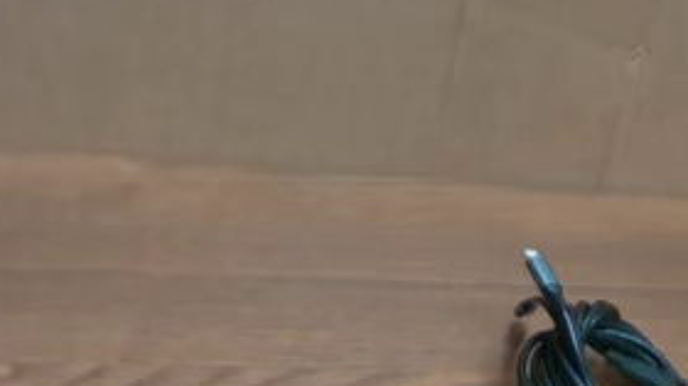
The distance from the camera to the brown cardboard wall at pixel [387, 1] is 59 cm.
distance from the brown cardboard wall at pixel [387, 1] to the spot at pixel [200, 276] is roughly 25 cm
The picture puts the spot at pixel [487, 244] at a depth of 54 cm.
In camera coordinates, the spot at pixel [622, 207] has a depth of 63 cm.
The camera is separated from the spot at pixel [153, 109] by 60 cm.
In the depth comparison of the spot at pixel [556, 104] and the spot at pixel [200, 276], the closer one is the spot at pixel [200, 276].
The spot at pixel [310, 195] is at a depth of 59 cm.
